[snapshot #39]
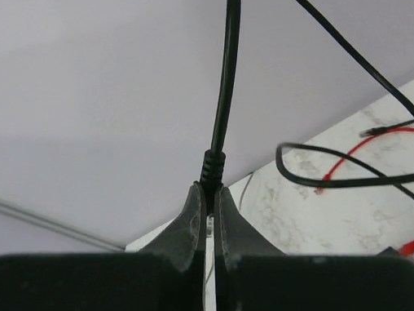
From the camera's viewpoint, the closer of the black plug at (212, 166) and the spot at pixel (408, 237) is the black plug at (212, 166).
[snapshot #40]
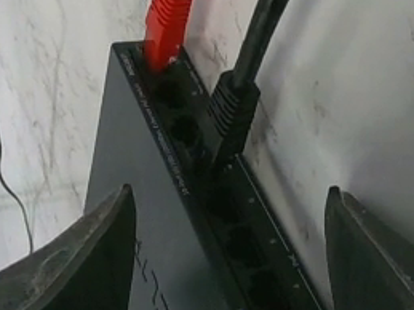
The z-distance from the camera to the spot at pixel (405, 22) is 123 mm.
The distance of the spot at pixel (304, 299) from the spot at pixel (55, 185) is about 334 mm.
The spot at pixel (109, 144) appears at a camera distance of 233 mm.
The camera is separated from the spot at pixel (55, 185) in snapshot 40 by 467 mm.
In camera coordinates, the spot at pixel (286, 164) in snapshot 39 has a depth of 718 mm.
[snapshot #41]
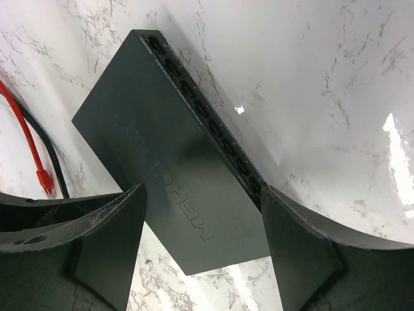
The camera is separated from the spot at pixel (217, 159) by 148 mm.
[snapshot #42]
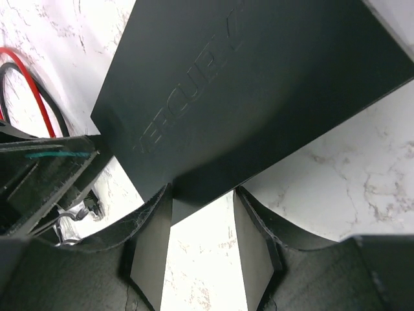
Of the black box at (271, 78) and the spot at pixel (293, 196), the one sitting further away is the spot at pixel (293, 196).
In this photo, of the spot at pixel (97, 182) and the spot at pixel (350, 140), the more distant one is the spot at pixel (97, 182).
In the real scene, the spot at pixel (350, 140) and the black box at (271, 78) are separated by 44 mm, point to point.
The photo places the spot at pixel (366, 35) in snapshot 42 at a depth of 70 mm.
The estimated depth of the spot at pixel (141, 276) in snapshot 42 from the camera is 77 mm.
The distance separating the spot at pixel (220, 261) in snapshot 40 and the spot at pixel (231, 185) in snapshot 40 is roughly 26 mm.
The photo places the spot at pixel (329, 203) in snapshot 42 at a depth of 119 mm.
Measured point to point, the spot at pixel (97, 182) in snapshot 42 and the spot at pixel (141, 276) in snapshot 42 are 222 mm apart.
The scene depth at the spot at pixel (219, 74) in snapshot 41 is 154 mm.
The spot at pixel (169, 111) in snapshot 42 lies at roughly 130 mm from the camera.
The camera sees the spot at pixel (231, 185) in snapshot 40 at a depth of 183 mm.
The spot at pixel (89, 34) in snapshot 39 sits 531 mm from the camera.
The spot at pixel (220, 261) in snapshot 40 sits 166 mm from the camera.
